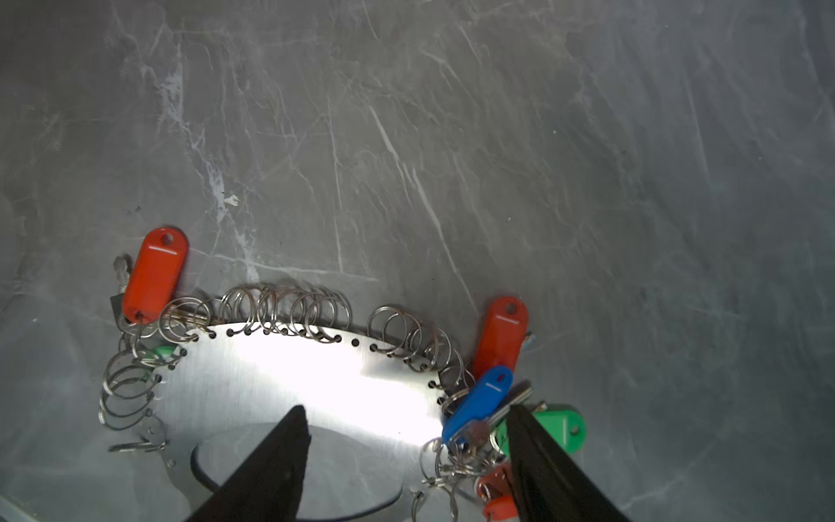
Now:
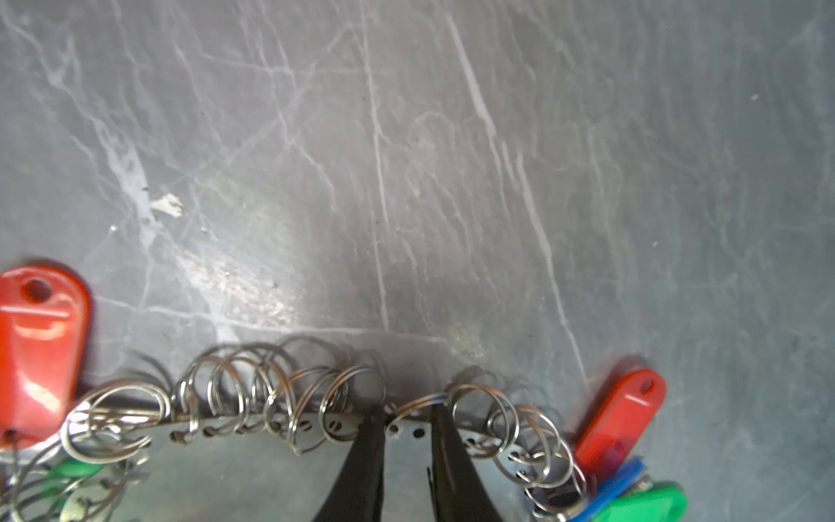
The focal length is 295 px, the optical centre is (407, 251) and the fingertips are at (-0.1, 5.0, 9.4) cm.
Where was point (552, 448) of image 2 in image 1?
[446, 353]
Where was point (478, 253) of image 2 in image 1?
[394, 225]
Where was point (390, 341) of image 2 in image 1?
[344, 279]
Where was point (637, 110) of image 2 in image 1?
[480, 143]
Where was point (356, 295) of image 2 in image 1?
[324, 250]
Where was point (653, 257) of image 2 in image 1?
[510, 227]
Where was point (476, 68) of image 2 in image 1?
[386, 128]
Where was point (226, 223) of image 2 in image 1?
[259, 209]
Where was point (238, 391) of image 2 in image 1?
[249, 308]
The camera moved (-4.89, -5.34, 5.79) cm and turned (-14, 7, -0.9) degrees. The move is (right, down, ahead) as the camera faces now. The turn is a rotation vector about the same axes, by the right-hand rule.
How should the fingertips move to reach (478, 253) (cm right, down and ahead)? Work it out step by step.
Same point in image 1: (394, 225)
Lens distortion: small
Corrected for the turn = (394, 225) rotated by (14, -7, 0.9) degrees = (357, 148)
Disparity in x = 357 − 478 = -121 px
Pixels from centre = 357 − 407 = -50 px
Depth = (focal length × move right − pixels from centre × move ahead) / disparity = (295 × (-4.89) − (-50) × 5.79) / (-121) = (-1442.55 − (-289.5)) / (-121) = -1153.05 / (-121) = 9.5 cm
Right of the camera = (x − centre x) × depth / focal length = (478 − 407) × 9.5 / 295 = 2.3 cm
Down from the camera = (y − centre y) × depth / focal length = (253 − 251) × 9.5 / 295 = 0.1 cm
From the fingertips = (right, down, depth) − fingertips = (2.3, 0.1, 9.5) − (-0.1, 5.0, 9.4) = (2.4, -4.9, 0.1) cm
Would closing now pinch that exact spot? no
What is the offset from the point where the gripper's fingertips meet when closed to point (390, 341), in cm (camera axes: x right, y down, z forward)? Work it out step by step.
Same point in image 1: (344, 279)
Lens distortion: small
Corrected for the turn = (344, 279) rotated by (14, -7, 0.9) degrees = (304, 205)
Disparity in y = 205 − 341 = -136 px
Pixels from centre = 205 − 251 = -46 px
Depth = (focal length × move down − pixels from centre × move ahead) / disparity = (295 × (-5.34) − (-46) × 5.79) / (-136) = (-1575.3 − (-266.34)) / (-136) = -1308.96 / (-136) = 9.6 cm
Right of the camera = (x − centre x) × depth / focal length = (390 − 407) × 9.6 / 295 = -0.6 cm
Down from the camera = (y − centre y) × depth / focal length = (341 − 251) × 9.6 / 295 = 2.9 cm
From the fingertips = (right, down, depth) − fingertips = (-0.6, 2.9, 9.6) − (-0.1, 5.0, 9.4) = (-0.5, -2.1, 0.2) cm
Would closing now pinch that exact spot? no
